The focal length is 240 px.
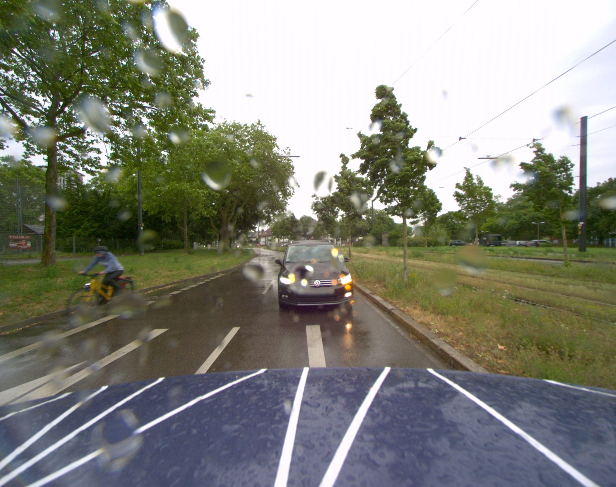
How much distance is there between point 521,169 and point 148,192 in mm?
25073

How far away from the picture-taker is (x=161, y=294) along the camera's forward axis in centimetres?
935

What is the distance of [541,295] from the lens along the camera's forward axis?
7.05 metres

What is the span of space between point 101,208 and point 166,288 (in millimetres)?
19047

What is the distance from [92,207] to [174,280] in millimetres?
18753

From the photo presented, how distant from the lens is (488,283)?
9.12 metres

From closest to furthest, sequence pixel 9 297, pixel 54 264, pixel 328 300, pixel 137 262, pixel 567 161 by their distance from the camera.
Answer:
pixel 328 300, pixel 9 297, pixel 54 264, pixel 567 161, pixel 137 262

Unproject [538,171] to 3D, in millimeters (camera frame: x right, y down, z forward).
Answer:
(12147, -3798, 12890)

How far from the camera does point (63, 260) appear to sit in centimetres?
991

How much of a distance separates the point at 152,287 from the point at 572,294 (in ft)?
44.4

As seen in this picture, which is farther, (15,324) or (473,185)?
(473,185)

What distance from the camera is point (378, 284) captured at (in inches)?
315

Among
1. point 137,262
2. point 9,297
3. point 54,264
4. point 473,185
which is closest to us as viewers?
point 9,297

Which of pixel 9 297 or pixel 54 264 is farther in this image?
pixel 54 264

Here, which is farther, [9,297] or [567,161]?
[567,161]

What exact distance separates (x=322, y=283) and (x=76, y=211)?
24818 millimetres

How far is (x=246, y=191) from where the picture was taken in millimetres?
26215

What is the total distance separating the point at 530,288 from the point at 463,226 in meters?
48.5

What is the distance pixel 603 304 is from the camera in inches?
229

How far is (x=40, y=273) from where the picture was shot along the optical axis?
359 inches

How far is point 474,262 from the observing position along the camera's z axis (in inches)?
590

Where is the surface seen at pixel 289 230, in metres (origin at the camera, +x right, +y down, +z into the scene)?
(-3.10, -2.12, 40.71)

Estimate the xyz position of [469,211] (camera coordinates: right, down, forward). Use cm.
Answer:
(1159, -232, 1746)
